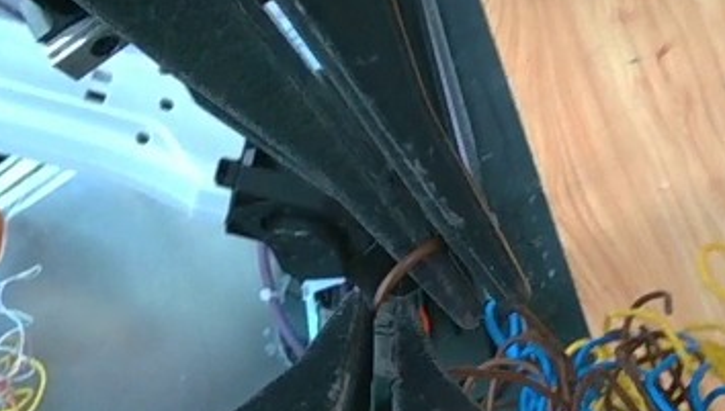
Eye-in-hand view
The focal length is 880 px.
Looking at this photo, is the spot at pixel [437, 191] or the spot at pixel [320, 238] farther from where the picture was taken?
the spot at pixel [320, 238]
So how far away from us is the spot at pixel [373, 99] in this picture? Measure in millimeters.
130 mm
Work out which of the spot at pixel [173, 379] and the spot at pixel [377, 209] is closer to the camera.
the spot at pixel [377, 209]
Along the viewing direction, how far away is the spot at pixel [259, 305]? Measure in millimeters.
575 mm
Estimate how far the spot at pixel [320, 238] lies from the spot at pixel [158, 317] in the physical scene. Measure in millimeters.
278 mm
